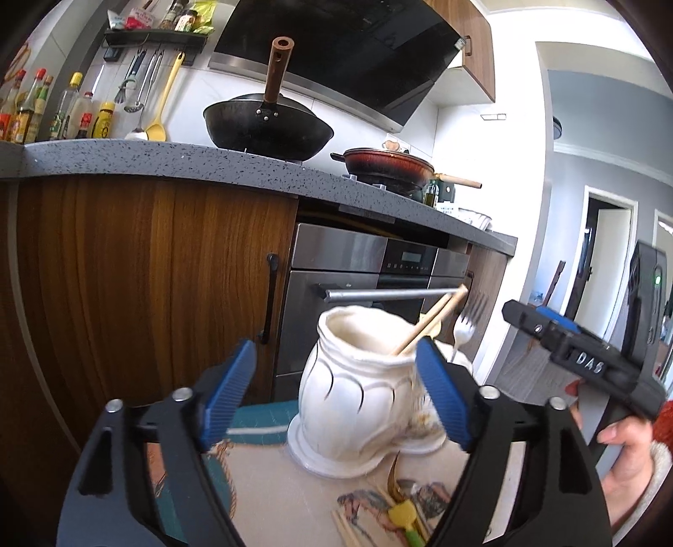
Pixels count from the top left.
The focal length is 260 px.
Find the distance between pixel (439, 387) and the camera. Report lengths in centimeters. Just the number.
8.9
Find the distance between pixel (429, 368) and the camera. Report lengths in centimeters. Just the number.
10.1
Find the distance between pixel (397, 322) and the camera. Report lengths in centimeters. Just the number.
21.7
